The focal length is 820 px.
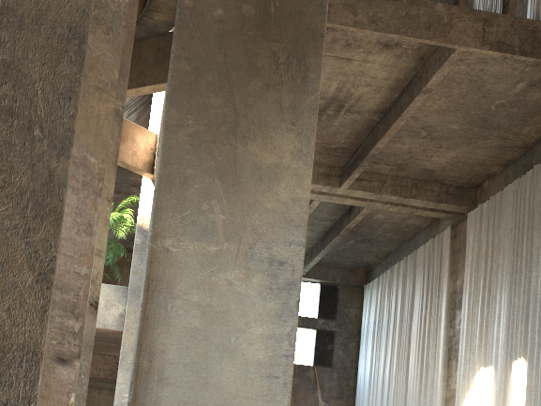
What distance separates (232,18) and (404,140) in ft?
45.9

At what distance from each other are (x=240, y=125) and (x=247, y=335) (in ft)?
4.96

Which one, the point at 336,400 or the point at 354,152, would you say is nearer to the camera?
the point at 354,152

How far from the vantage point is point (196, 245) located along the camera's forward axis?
18.8ft

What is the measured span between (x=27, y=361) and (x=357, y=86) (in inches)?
632

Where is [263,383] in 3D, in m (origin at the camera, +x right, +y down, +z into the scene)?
(-0.04, 1.22, 5.52)

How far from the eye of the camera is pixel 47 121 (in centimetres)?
217

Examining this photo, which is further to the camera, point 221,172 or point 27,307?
point 221,172

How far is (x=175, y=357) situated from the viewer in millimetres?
5457

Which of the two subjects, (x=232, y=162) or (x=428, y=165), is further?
(x=428, y=165)

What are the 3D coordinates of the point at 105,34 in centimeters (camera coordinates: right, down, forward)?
(-103, -104, 535)

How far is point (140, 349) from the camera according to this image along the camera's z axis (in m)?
5.43

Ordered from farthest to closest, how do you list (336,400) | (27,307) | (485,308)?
(336,400)
(485,308)
(27,307)

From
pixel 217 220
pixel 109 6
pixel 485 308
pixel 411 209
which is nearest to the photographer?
pixel 109 6

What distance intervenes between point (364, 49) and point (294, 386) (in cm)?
1608

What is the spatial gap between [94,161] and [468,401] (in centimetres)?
1650

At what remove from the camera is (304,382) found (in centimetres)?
2942

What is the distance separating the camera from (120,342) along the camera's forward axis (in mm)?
17228

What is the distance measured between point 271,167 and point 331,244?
20.4 meters

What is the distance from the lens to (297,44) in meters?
6.34

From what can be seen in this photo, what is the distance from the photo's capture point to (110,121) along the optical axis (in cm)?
528

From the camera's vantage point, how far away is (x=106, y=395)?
27.6m

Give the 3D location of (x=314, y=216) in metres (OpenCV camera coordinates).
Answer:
(1.33, 0.42, 25.52)
